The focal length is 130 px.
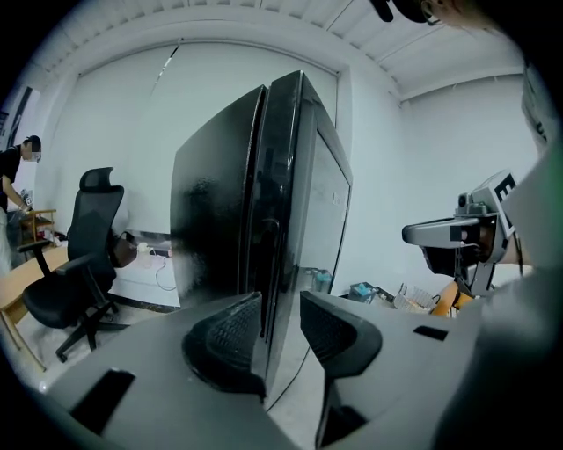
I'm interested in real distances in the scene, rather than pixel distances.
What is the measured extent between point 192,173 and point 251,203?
6.91 inches

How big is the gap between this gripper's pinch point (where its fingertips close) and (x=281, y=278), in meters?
0.012

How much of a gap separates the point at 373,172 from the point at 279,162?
54.41 inches

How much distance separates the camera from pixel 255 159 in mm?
110

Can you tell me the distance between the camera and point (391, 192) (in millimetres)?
1198

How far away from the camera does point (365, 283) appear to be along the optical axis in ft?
3.832

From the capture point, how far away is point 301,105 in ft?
0.342

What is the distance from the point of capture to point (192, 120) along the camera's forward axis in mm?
737

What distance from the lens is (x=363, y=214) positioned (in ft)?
3.655

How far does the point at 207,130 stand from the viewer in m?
0.166

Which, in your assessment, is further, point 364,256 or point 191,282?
point 364,256

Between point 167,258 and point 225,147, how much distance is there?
1227 mm

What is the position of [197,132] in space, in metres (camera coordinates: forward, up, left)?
(0.193, 0.175, 0.157)

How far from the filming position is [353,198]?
3.449 feet

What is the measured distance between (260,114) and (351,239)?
1230 mm

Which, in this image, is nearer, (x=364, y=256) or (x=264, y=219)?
(x=264, y=219)

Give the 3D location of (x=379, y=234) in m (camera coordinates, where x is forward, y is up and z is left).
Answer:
(1.221, -0.092, -1.034)

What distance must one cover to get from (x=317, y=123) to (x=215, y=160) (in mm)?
128

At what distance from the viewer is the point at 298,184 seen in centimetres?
11.2

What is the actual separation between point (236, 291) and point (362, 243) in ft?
4.410

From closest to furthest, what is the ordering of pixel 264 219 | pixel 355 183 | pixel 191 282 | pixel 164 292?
pixel 264 219 → pixel 191 282 → pixel 164 292 → pixel 355 183

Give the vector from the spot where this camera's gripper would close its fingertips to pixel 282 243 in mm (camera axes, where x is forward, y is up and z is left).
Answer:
(1, 39, 7)

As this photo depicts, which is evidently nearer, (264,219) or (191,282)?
(264,219)

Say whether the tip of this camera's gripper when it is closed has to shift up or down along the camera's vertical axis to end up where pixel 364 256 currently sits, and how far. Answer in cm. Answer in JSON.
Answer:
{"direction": "down", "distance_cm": 26.1}

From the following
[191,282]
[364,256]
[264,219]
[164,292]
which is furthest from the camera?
[364,256]

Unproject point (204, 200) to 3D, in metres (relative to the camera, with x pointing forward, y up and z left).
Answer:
(0.167, 0.034, 0.107)

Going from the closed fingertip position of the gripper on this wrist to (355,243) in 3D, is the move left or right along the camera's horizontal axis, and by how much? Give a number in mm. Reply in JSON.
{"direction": "right", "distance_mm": 683}
